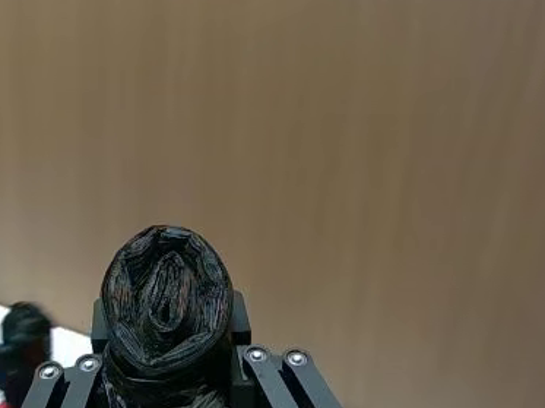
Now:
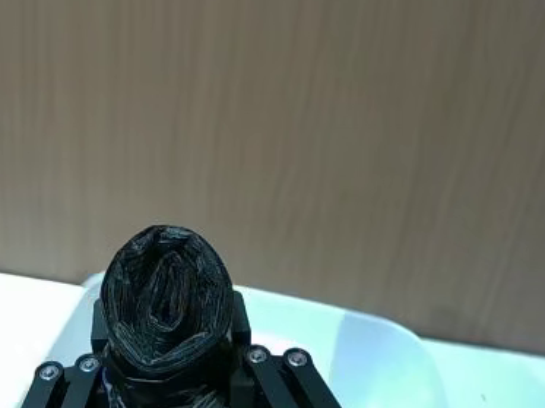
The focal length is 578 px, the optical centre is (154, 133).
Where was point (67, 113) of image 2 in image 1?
[351, 264]
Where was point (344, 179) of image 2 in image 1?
out of view
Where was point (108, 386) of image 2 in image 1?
on the gripper
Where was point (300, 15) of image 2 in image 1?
out of view
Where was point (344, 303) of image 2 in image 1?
out of view
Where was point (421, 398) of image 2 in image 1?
out of view
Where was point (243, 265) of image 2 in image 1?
out of view
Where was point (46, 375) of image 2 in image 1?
on the gripper
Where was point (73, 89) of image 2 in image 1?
[361, 245]
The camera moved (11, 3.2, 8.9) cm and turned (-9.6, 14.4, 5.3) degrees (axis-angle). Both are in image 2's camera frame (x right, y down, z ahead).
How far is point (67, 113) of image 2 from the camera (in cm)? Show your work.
In image 1: (351, 264)
Lens distortion: small
Without the rotation = (351, 264) rotated by (9.6, -14.4, -5.3) degrees = (202, 150)
Parallax in x = 202 − 67 = 135 px
Pixels from centre = 202 − 154 = 48 px
Depth = (focal length × move right − pixels from centre × move ahead) / parallax = (578 × 11 − 48 × 8.9) / 135 = (6358 − 427.2) / 135 = 5930.8 / 135 = 43.9 cm
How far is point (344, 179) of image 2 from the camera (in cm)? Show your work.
In image 1: out of view, so can't triangulate
Depth by eye ≈ 41.7 cm
